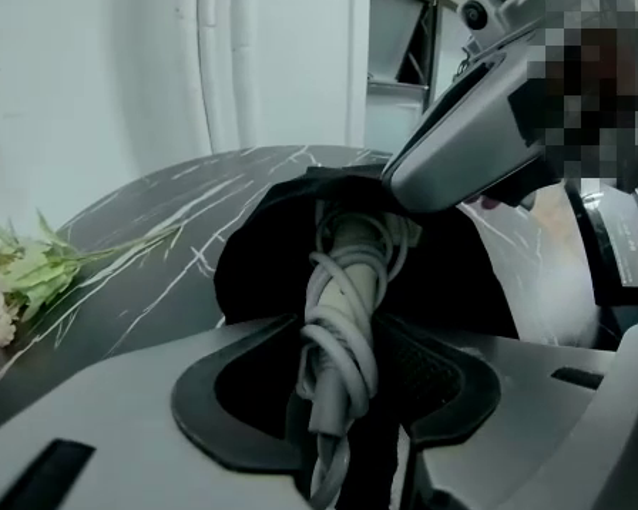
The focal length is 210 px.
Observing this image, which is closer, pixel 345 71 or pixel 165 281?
pixel 165 281

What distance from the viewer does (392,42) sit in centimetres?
110.7

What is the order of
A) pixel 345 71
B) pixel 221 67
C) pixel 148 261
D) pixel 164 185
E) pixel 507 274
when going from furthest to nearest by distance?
pixel 345 71 > pixel 221 67 > pixel 164 185 > pixel 148 261 > pixel 507 274

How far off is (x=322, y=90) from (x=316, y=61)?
13.3 cm

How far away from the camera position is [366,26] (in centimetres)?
65.6

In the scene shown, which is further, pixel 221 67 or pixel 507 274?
pixel 221 67

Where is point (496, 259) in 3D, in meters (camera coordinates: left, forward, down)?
(-0.188, 0.193, 0.013)

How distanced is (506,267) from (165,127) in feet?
3.228

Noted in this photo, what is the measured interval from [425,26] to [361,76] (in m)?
1.069

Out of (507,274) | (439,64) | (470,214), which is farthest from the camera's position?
(439,64)

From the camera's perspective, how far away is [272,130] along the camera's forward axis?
2.658 feet

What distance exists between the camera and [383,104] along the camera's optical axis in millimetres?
1309

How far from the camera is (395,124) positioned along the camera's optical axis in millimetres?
1455

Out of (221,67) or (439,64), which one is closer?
(221,67)

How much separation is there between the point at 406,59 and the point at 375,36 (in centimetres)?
42.0

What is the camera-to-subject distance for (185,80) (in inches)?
17.65

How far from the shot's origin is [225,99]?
546mm

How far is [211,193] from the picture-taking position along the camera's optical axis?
321 millimetres

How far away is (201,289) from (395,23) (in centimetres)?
197.8

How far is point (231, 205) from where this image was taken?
289 mm

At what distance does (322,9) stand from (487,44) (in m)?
1.036

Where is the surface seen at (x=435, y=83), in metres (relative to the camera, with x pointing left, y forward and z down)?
(-0.946, 1.246, -1.348)

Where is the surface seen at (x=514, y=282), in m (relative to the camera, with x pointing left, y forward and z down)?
(-0.187, 0.167, 0.036)
